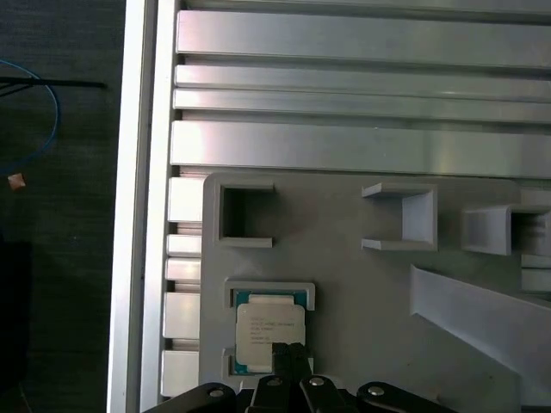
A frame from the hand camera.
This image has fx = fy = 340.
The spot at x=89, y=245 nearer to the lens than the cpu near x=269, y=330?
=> No
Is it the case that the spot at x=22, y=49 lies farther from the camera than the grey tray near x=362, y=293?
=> Yes
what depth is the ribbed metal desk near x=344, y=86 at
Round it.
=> About 24 cm
